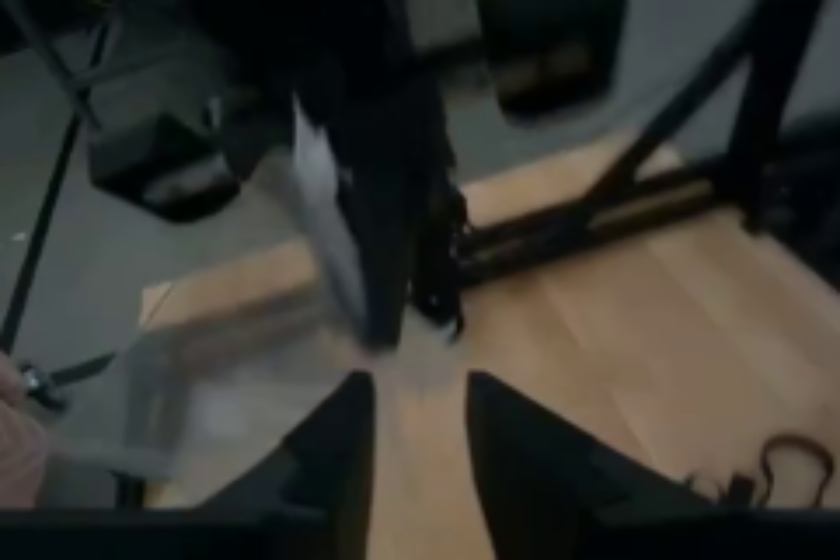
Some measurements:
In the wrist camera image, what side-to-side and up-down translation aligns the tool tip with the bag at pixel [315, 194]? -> 1.2 in left and 1.1 in up.
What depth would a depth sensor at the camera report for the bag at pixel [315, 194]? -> ~6.9 in.
